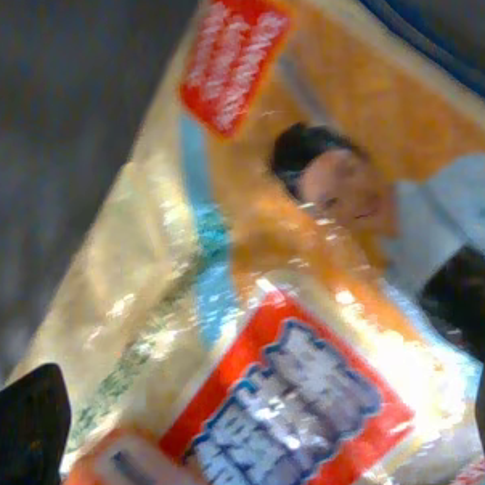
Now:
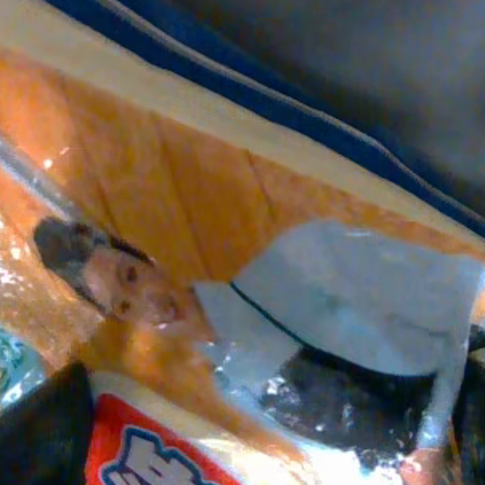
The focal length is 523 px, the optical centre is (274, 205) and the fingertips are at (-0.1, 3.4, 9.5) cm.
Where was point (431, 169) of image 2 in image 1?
out of view
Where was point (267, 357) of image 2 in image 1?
[439, 243]
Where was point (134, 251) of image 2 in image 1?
[357, 152]
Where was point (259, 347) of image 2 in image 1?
[434, 235]
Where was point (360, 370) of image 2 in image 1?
out of view
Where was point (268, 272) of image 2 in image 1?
[447, 181]
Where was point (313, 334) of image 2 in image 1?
[477, 234]
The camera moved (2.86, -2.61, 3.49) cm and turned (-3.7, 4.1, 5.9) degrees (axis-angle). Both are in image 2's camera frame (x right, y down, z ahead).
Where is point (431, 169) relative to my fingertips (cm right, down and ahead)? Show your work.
Match in image 1: out of view, so can't triangulate
Depth by eye: about 10.2 cm
Right of the camera = (x - centre x) * depth / focal length = (431 - 274) * 10.2 / 523 = 3.1 cm
Down from the camera = (y - centre y) * depth / focal length = (169 - 205) * 10.2 / 523 = -0.7 cm
Offset = (right, down, depth) - fingertips = (3.1, -0.7, 10.2) - (-0.1, 3.4, 9.5) = (3.2, -4.1, 0.7) cm
Is that point where the fingertips would close? no
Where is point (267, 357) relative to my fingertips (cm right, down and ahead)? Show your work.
Match in image 1: (439, 243)
Lens distortion: small
With the camera's turn undone = (439, 243) rotated by (3.7, -4.1, -5.9) degrees = (400, 194)
Parallax in y = 194 - 357 = -163 px
Pixels from centre = 194 - 205 = -11 px
Depth = (focal length * move down - pixels from centre * move ahead) / parallax = (523 * (-2.61) - (-11) * 3.49) / (-163) = (-1365.03 - (-38.39)) / (-163) = -1326.64 / (-163) = 8.1 cm
Right of the camera = (x - centre x) * depth / focal length = (267 - 274) * 8.1 / 523 = -0.1 cm
Down from the camera = (y - centre y) * depth / focal length = (357 - 205) * 8.1 / 523 = 2.4 cm
Offset = (right, down, depth) - fingertips = (-0.1, 2.4, 8.1) - (-0.1, 3.4, 9.5) = (0.0, -1.0, -1.4) cm
Is that point where the fingertips would close? maybe
